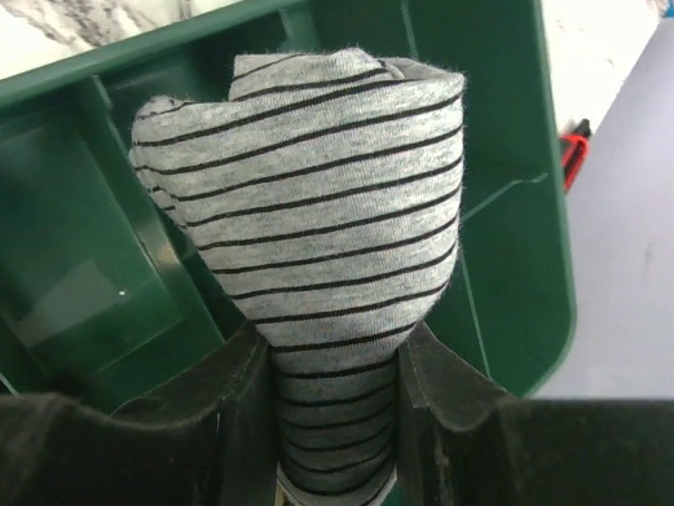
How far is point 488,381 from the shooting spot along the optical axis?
81 millimetres

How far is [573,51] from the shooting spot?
376 millimetres

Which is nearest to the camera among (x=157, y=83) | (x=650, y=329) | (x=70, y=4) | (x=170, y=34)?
(x=170, y=34)

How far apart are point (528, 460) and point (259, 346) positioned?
0.08 m

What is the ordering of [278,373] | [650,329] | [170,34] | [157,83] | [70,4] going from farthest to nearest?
[650,329] > [157,83] > [70,4] > [170,34] > [278,373]

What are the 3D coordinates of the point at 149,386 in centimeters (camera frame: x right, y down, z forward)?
(-8.0, 5.7, 22.1)

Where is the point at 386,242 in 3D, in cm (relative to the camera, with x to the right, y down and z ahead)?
(0.9, -0.2, 9.7)

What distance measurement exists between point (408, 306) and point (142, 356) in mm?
169

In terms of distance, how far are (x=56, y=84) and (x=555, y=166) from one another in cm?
22.1

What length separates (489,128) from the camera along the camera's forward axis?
270mm

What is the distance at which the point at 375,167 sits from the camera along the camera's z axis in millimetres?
92

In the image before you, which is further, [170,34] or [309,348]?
[170,34]

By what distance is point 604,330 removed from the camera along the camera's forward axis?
354mm

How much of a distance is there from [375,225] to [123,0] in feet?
0.55

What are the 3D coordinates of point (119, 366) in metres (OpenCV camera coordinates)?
(-0.095, 0.050, 0.228)

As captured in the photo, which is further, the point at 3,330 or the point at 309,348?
the point at 3,330

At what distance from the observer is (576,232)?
0.41m

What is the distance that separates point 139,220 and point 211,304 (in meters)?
0.05

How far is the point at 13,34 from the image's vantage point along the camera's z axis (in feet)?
0.60

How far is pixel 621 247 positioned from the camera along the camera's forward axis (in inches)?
14.94

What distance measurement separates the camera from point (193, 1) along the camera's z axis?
0.21m

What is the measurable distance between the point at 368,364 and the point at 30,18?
7.17 inches

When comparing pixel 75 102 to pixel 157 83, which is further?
pixel 157 83
